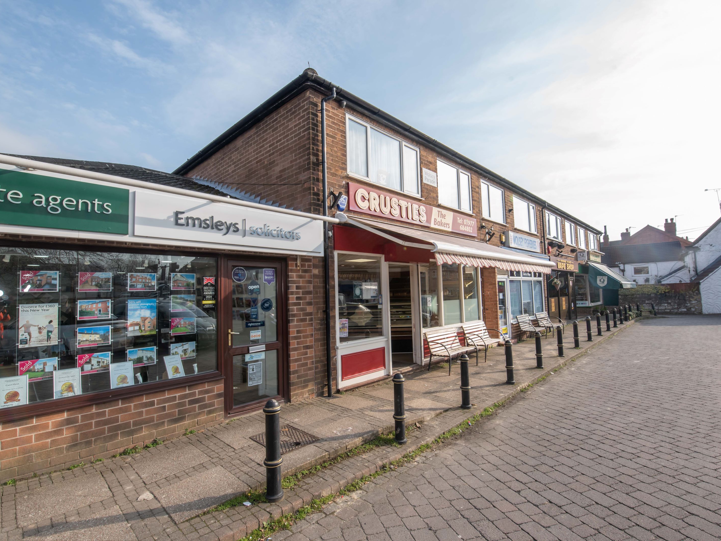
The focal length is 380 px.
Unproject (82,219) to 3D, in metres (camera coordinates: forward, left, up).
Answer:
(3.98, 2.98, 0.55)

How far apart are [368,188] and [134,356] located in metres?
5.05

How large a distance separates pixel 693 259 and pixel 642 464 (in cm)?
3780

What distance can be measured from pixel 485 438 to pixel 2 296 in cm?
589

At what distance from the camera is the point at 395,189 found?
8.56m

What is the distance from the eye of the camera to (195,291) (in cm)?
525

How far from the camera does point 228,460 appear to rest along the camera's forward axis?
165 inches

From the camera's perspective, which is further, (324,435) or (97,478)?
(324,435)

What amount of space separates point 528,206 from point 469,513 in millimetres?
15268

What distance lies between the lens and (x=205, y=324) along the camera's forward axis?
5352 millimetres

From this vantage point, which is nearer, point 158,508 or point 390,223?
point 158,508

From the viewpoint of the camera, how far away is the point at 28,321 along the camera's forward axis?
4009 millimetres

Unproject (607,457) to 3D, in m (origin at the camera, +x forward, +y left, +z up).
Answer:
(4.38, -2.78, -2.11)

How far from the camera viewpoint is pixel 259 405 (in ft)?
19.3

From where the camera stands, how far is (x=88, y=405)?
4.21m

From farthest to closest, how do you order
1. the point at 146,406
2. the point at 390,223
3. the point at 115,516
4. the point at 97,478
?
the point at 390,223
the point at 146,406
the point at 97,478
the point at 115,516

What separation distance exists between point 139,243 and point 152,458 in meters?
2.55

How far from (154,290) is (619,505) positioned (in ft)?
18.1

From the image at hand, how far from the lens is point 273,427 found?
3.47 m

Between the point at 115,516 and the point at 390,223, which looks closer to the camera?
the point at 115,516

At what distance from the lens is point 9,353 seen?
3901 mm

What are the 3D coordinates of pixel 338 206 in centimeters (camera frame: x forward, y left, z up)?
(687, 41, 116)

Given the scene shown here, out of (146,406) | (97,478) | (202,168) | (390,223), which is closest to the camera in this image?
(97,478)
